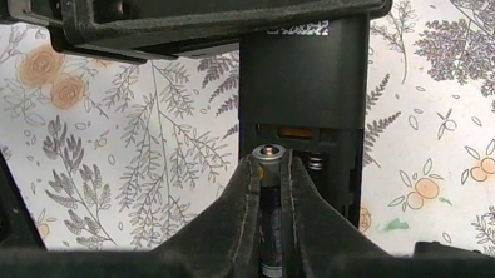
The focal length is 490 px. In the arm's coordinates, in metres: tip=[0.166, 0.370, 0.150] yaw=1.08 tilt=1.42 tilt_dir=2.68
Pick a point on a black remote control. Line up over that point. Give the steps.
Black remote control: pixel (306, 77)
Where the gripper would land: (272, 168)
Offset right in the picture ≈ 0.014 m
Offset up in the picture ≈ 0.020 m
Picture right, in the arm's axes = (cos(yaw), sin(yaw)) = (cos(1.08), sin(1.08)) = (0.471, 0.882)
Picture up, in the arm's axes = (-sin(yaw), cos(yaw)) = (-0.882, 0.471)
Move = offset right × picture right + offset up × picture up = 0.014 × (0.471, 0.882) + 0.020 × (-0.882, 0.471) = (-0.011, 0.022) m
Goal = tip + move = (0.166, 0.370) + (-0.011, 0.022) = (0.155, 0.392) m
Distance to move = √((-0.011)² + 0.022²) = 0.025 m
Lined up to begin with (within 0.02 m)? 0.025 ≥ 0.02, so no
